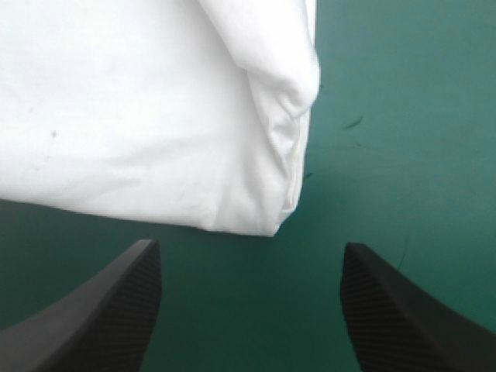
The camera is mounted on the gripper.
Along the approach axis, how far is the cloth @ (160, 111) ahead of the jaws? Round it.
roughly 7 cm

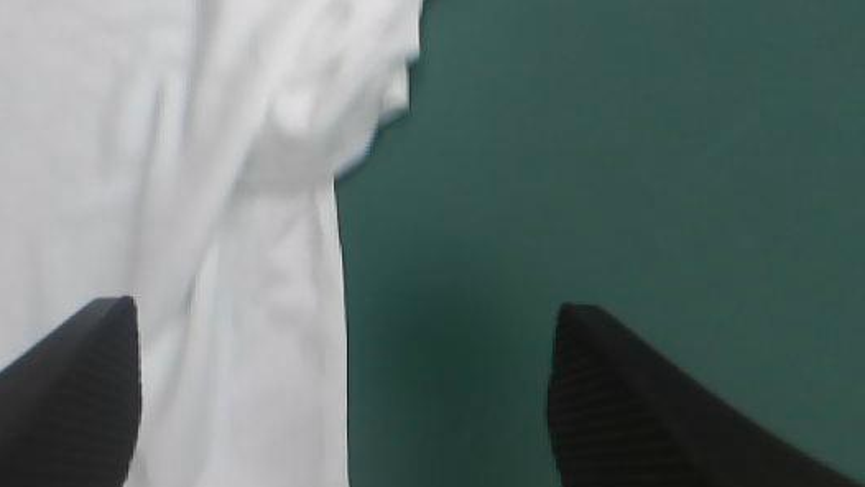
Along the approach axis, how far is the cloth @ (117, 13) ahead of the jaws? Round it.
roughly 28 cm

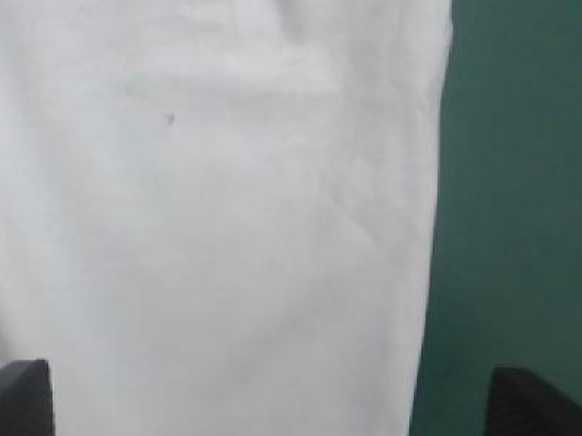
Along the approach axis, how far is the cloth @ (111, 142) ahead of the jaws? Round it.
roughly 11 cm

